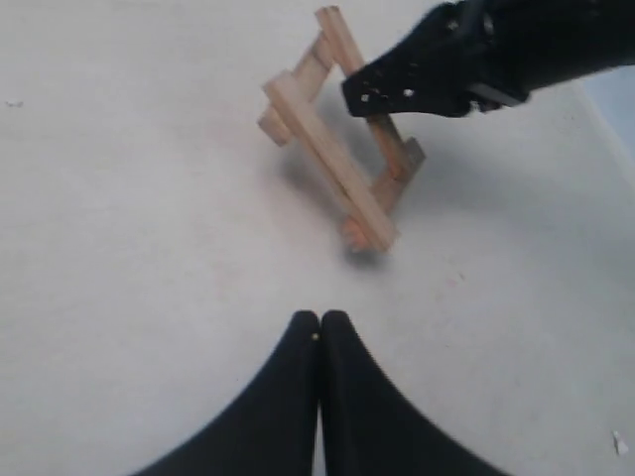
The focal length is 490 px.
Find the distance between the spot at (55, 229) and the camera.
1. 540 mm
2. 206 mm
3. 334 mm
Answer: 2
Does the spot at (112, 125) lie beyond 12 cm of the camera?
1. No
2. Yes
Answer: 2
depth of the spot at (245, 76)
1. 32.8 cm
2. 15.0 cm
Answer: 1
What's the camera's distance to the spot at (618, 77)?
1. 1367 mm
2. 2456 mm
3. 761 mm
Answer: 3
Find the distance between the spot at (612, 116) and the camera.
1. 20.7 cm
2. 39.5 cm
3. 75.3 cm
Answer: 3
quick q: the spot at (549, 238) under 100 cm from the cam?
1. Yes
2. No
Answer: 1
